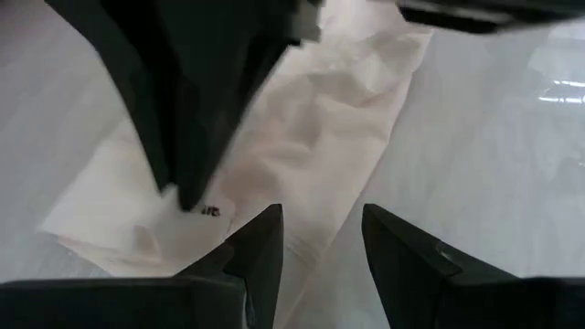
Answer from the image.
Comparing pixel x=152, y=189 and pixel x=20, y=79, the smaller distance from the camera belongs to pixel x=152, y=189.
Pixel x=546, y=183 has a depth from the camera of 13.6 cm.
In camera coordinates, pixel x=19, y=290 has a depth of 3.5 cm.
